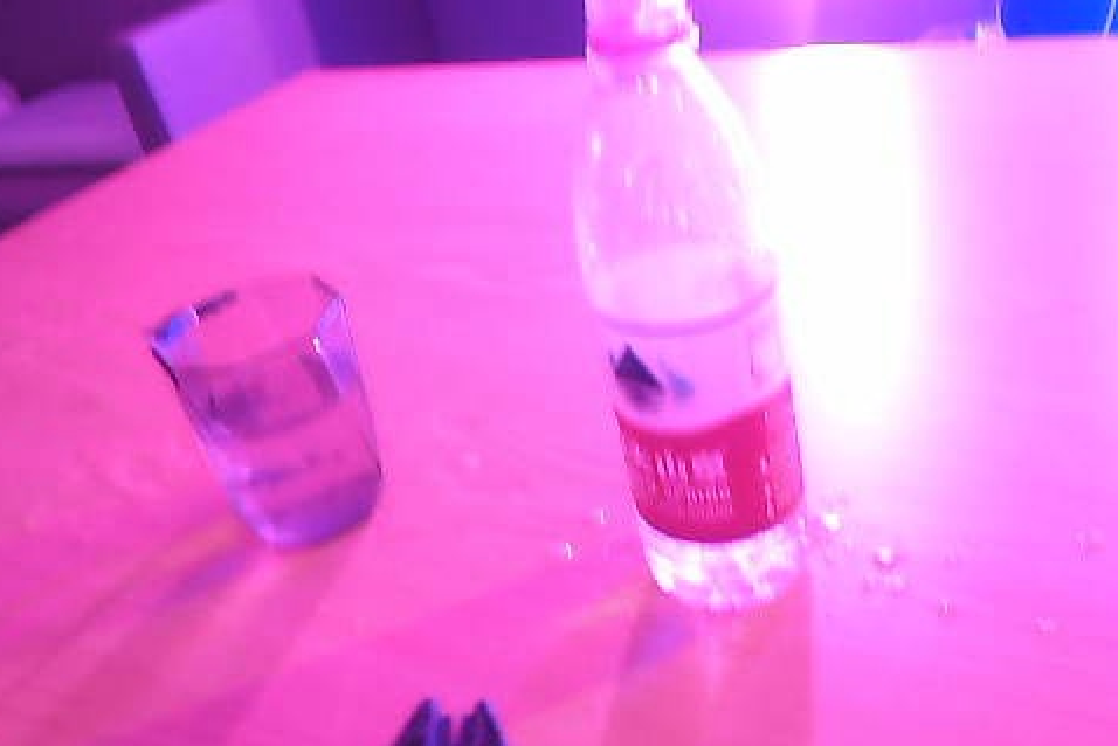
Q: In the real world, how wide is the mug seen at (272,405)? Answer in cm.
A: It measures about 7.2 cm.
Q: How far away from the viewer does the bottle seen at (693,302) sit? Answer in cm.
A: I'd say 33.5 cm.
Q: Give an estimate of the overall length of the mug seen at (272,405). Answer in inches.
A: close to 4.8 in
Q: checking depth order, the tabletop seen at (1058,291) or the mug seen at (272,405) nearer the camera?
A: The mug, by the look of it.
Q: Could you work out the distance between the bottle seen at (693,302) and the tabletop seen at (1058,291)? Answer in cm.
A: About 29.3 cm, straight-line.
